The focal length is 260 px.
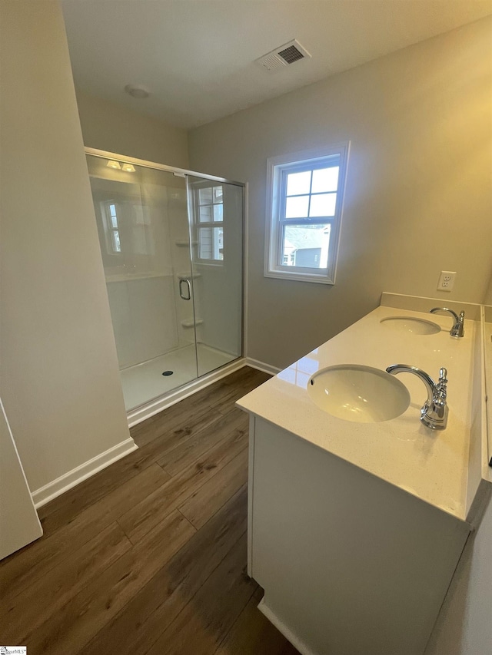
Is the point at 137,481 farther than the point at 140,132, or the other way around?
the point at 140,132

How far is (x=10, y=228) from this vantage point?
1.11 metres

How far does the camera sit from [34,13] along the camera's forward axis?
41.1 inches

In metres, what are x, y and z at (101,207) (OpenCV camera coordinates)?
(-1.35, -1.12, 2.45)

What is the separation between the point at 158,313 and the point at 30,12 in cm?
225

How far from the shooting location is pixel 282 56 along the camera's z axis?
1638 mm

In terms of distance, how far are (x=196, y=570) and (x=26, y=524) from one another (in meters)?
0.82

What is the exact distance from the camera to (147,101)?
2230mm

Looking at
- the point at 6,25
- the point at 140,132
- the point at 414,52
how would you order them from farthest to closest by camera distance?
the point at 140,132 > the point at 414,52 > the point at 6,25

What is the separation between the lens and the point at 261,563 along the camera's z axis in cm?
98

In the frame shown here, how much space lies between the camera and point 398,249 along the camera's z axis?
1822 mm

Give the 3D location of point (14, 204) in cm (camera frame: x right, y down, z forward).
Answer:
(-98, -52, 111)

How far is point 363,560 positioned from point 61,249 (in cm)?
166

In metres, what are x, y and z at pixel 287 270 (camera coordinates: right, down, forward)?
(0.40, -0.54, 2.46)

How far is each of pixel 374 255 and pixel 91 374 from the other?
205cm

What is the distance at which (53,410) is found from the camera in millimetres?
1390

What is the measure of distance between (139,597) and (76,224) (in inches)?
65.9

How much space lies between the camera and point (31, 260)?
3.90 feet

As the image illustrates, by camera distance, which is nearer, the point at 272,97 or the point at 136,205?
the point at 272,97

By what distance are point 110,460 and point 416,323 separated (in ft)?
7.17

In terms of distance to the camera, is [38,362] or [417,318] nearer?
[38,362]

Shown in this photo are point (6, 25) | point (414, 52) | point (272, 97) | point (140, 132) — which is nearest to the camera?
point (6, 25)

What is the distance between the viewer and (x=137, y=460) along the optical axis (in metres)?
1.71
